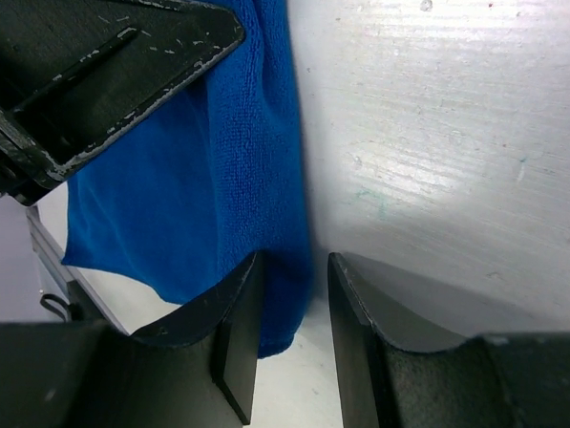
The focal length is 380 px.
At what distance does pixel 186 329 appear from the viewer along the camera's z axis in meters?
0.075

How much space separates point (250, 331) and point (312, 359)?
0.078 meters

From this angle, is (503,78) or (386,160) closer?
(503,78)

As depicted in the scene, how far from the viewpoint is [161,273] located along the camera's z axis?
0.230m

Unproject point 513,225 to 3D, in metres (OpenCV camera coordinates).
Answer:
(0.063, 0.003, 0.100)

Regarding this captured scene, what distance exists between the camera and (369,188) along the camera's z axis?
132 mm

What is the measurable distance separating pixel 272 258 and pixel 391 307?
0.070m

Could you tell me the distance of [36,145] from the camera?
118 mm

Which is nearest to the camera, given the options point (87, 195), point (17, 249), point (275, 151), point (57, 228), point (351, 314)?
point (351, 314)

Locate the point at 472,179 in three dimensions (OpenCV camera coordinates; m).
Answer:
(0.054, -0.010, 0.106)

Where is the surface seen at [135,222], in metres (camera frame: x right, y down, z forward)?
(-0.091, 0.005, 0.231)

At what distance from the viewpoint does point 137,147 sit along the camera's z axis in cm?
21.0

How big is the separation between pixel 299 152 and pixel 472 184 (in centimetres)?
6.5

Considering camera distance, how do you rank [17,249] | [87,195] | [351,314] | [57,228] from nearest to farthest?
[351,314]
[87,195]
[57,228]
[17,249]

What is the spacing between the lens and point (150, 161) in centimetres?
20.7

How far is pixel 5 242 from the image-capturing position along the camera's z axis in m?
0.582

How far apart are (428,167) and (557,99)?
37mm

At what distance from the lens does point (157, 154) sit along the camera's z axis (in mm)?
201

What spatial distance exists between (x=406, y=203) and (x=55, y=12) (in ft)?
0.415

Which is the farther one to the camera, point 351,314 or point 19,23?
point 19,23

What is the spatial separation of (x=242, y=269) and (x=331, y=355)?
7.2 centimetres

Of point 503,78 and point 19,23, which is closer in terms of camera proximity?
point 503,78

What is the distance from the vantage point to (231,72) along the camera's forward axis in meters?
0.140
